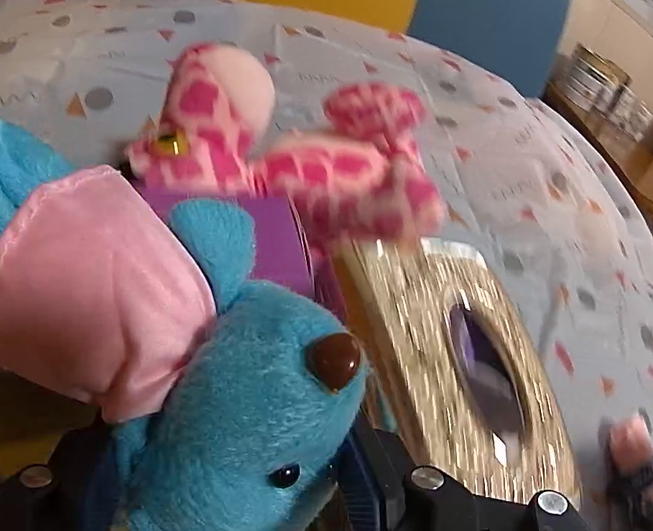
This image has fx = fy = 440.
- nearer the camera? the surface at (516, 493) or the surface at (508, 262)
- Depth-wise, of the surface at (516, 493) and the surface at (508, 262), the nearer is the surface at (516, 493).
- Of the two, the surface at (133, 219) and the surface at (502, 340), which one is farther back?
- For the surface at (133, 219) versus the surface at (502, 340), the deeper object is the surface at (502, 340).
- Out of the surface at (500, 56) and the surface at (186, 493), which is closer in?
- Between the surface at (500, 56) and the surface at (186, 493), the one that comes first in depth is the surface at (186, 493).
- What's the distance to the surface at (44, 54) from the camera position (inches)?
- The surface at (44, 54) appears at a camera distance of 15.5 in.
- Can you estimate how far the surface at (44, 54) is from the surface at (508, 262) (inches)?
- The 3D distance between the surface at (508, 262) and the surface at (44, 54) comes to 22.5 in.
